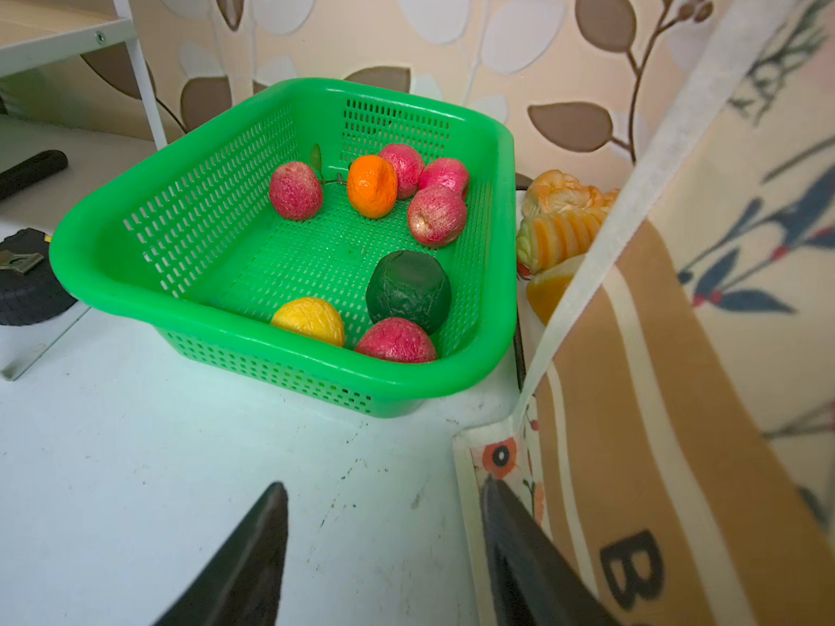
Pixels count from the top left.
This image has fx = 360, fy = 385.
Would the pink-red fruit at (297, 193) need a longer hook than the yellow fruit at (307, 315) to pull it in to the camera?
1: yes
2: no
1

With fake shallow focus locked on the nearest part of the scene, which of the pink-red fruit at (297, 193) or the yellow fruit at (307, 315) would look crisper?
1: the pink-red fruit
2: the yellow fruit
2

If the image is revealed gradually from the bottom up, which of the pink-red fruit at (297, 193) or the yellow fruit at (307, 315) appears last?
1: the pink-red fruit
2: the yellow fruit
1

